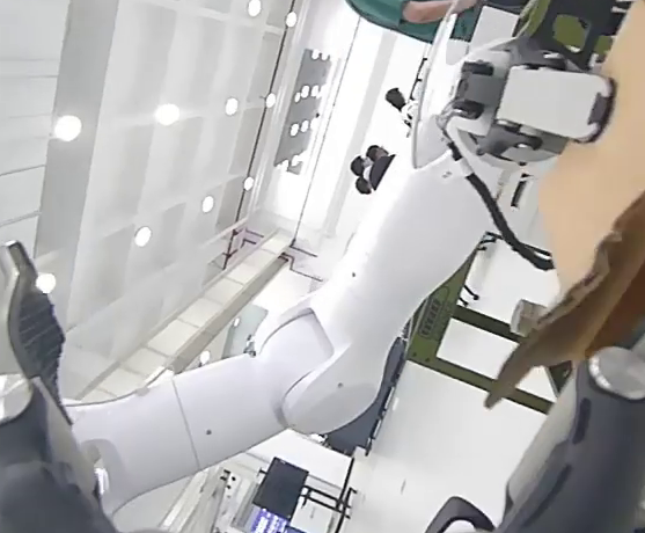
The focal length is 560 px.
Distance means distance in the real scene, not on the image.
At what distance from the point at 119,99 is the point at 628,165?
18.634ft

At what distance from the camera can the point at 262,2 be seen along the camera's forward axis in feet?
21.152

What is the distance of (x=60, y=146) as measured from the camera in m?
4.969

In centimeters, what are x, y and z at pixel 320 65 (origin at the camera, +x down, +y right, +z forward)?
(-252.5, -5.4, 671.5)

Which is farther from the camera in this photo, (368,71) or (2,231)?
(368,71)

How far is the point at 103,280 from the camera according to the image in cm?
584.3

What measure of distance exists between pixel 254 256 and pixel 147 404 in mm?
6736

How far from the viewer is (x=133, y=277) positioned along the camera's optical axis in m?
6.268

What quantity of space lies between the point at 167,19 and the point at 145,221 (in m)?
2.153

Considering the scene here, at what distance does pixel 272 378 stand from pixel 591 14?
1.325 ft

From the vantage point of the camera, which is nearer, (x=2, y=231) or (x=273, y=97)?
(x=2, y=231)

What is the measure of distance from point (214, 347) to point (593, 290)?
7.028m

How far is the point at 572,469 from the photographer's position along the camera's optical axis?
0.069 m

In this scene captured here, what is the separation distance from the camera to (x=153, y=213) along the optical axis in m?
6.108

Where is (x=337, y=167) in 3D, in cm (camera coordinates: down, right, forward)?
(-123.7, 16.5, 680.3)

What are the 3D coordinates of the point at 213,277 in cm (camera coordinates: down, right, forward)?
(13.3, -143.9, 728.6)

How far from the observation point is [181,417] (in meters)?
0.523

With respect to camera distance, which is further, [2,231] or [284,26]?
[284,26]

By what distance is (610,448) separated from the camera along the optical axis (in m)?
0.070

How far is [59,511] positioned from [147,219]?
6.323 meters

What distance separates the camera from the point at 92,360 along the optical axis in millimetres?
6086
